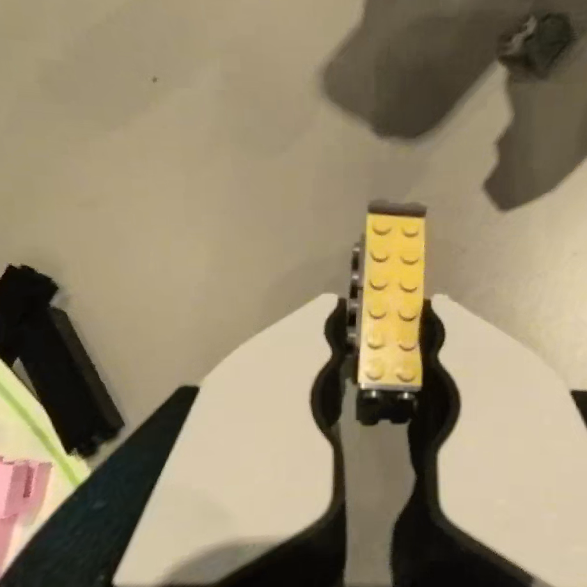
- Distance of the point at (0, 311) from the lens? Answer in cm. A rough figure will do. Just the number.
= 19
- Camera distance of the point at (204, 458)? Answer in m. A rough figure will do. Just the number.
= 0.08
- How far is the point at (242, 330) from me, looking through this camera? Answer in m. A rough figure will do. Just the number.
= 0.16
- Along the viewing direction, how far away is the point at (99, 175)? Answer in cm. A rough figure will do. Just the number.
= 21
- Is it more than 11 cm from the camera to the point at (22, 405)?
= yes
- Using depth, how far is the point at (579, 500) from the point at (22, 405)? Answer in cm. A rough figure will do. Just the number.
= 17
